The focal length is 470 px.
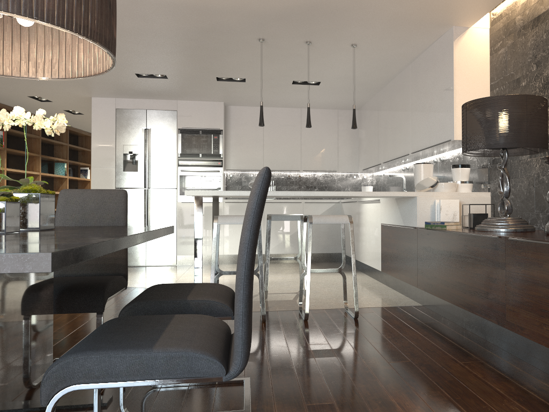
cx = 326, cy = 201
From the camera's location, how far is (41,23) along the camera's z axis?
143cm

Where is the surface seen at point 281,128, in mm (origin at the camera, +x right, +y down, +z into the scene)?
(-732, -1181, 7656)

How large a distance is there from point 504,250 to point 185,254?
214 inches

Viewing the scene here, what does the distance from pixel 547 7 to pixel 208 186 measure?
17.1ft

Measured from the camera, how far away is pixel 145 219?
709cm

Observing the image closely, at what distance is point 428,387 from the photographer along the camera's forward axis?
2.24 m

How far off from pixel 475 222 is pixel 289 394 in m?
2.24

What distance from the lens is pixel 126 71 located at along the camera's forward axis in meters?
5.64

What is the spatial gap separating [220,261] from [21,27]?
236 inches

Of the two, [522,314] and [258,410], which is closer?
[258,410]

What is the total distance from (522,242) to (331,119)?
5.55 metres

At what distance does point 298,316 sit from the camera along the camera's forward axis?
12.2 ft

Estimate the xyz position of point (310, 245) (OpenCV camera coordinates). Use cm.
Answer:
(-12, 34, 357)

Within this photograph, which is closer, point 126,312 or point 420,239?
point 126,312

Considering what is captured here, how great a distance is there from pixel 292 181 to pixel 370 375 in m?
5.79

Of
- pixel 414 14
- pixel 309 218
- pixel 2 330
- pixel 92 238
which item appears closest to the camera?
pixel 92 238

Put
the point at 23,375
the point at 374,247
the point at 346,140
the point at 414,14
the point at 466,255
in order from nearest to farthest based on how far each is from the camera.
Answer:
the point at 23,375
the point at 466,255
the point at 414,14
the point at 374,247
the point at 346,140

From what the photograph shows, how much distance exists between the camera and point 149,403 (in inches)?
81.1

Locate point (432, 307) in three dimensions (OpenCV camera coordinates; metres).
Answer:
(0.88, 0.88, 3.92)

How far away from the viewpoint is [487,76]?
4304 millimetres

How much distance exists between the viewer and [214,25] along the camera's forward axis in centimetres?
425

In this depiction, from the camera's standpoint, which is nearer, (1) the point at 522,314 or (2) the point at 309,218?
(1) the point at 522,314

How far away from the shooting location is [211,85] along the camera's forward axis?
6272 millimetres
